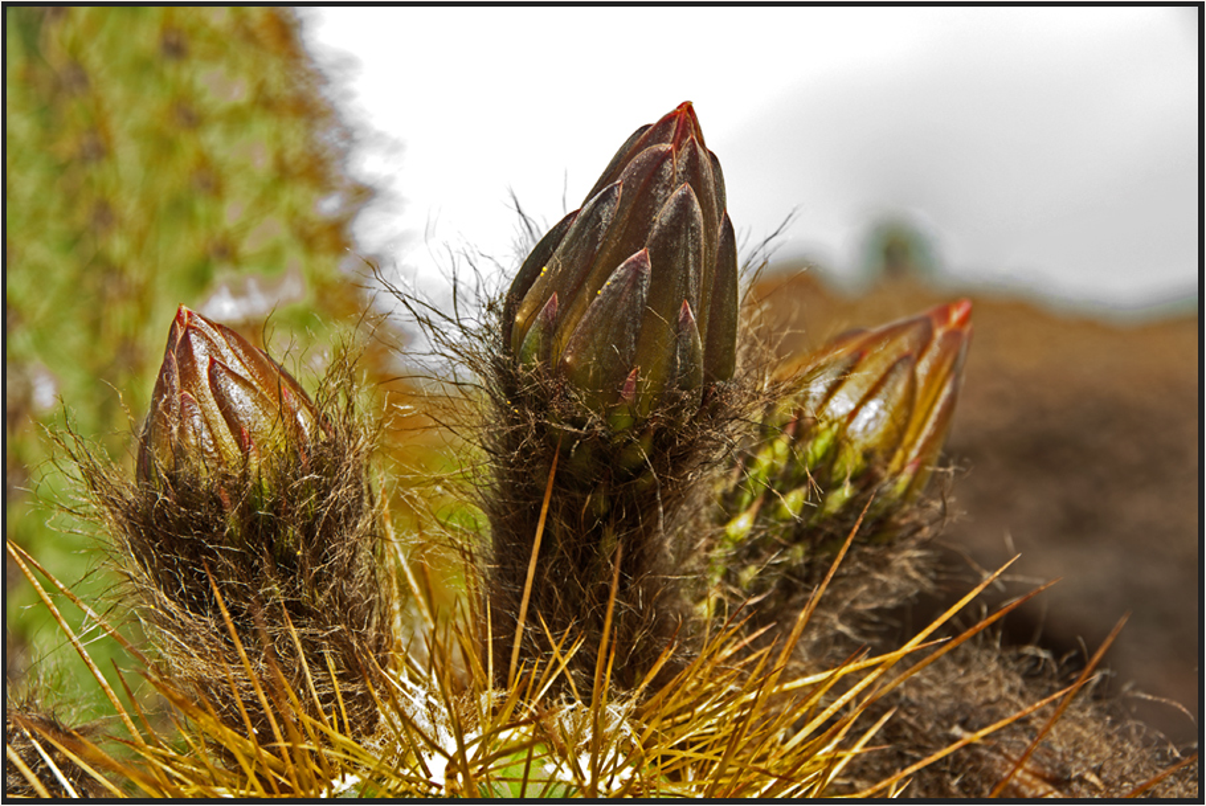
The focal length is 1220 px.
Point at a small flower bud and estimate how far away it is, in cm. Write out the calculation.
Position in the image: (879, 406)
Edge pixels: (784, 491), (964, 301)
Size in pixels = sqrt((964 - 784)^2 + (491 - 301)^2) = 262 px
Actual size: about 3.8 cm
Distance = focal length * actual size / size in pixels = 1220 * 3.8 / 262 = 17.7 cm
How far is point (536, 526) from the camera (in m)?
0.152
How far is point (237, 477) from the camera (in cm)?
13.9
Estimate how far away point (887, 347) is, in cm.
18.0
